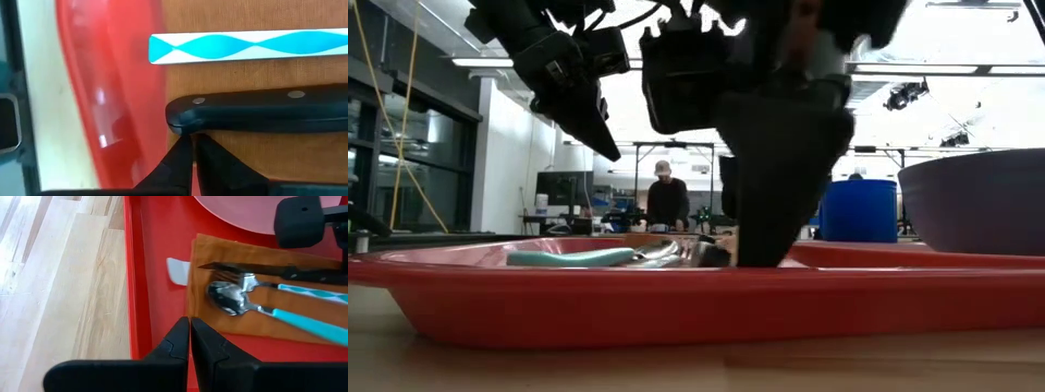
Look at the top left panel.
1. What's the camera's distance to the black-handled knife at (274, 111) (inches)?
approx. 3.2 in
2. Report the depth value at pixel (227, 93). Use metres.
approx. 0.096 m
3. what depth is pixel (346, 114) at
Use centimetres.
approx. 7.6 cm
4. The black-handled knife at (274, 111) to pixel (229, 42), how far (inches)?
approx. 1.4 in
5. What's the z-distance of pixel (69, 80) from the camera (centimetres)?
approx. 13.8 cm
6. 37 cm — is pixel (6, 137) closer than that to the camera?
yes
